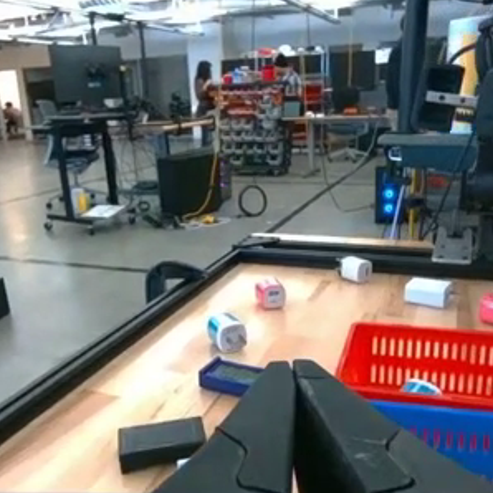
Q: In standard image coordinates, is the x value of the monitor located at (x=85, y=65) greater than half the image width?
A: No.
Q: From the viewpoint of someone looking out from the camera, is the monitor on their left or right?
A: Left.
